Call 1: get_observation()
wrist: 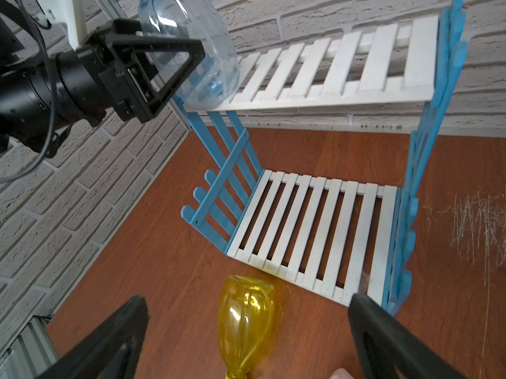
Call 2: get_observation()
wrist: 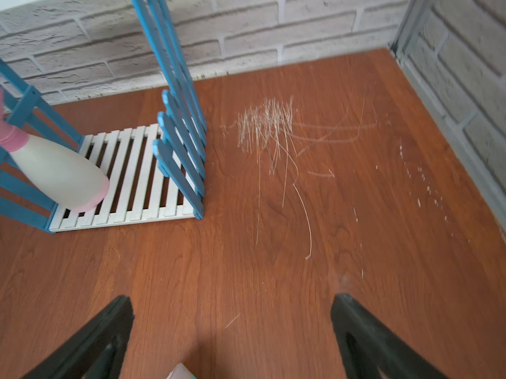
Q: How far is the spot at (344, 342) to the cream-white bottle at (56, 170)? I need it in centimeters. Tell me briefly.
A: Around 41.2 centimeters, point to point.
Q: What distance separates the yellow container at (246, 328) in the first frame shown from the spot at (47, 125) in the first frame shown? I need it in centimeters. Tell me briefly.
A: Around 33.4 centimeters.
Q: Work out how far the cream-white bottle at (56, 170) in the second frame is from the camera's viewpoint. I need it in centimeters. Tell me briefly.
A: 30.3 centimeters, roughly.
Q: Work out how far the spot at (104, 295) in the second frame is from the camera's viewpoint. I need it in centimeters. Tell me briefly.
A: Estimated at 31.6 centimeters.
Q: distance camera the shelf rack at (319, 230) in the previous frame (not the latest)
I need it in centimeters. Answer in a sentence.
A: The depth is 40.2 centimeters.
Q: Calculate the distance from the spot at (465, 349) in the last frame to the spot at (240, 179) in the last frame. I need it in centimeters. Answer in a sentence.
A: I'd say 34.2 centimeters.
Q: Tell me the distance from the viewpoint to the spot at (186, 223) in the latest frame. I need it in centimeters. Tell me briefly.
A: Maybe 36.1 centimeters.
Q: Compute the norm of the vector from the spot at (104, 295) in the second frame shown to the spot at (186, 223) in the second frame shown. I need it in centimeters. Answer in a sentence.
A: I get 16.1 centimeters.
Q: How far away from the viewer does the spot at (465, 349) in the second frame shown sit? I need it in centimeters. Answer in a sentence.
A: I'd say 26.3 centimeters.
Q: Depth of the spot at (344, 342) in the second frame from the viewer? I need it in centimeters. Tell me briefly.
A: About 9.2 centimeters from the camera.
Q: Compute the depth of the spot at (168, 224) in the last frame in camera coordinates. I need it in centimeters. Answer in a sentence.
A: That's 36.4 centimeters.
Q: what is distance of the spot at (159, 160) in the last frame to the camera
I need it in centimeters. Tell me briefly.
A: Around 23.1 centimeters.
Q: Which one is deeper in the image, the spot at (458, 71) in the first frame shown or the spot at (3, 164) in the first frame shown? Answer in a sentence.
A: The spot at (3, 164) in the first frame shown is further away.
